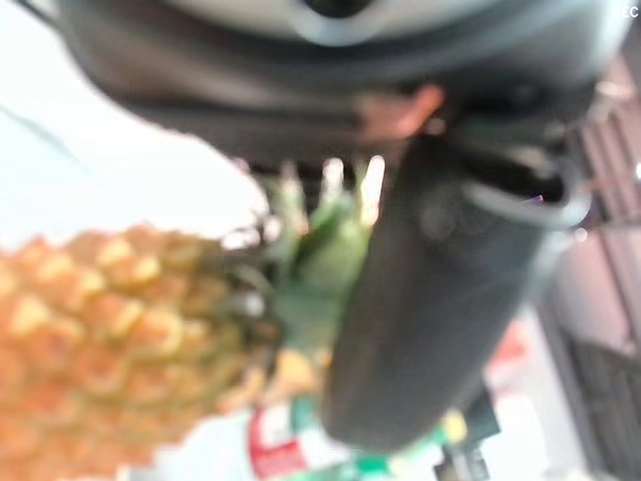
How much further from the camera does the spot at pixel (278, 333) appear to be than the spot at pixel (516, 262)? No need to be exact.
39 mm
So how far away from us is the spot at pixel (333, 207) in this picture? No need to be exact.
84 mm
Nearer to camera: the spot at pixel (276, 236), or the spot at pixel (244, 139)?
the spot at pixel (244, 139)
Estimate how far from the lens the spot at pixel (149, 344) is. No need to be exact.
77 mm
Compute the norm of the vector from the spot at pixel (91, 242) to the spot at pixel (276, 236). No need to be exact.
53 mm
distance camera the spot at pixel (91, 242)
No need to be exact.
87 mm
